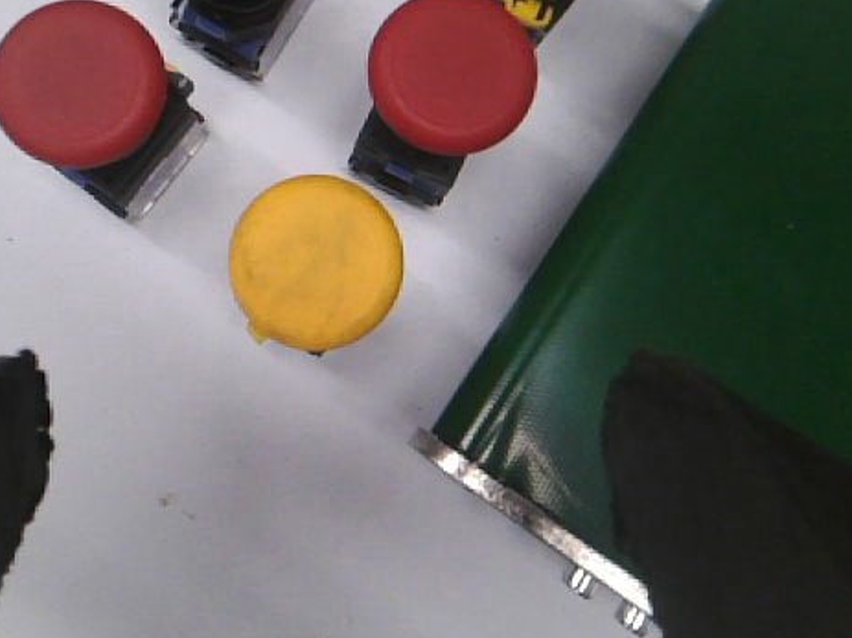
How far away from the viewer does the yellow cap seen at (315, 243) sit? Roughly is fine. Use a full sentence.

The yellow cap seen at (315, 243) appears at a camera distance of 8 inches.

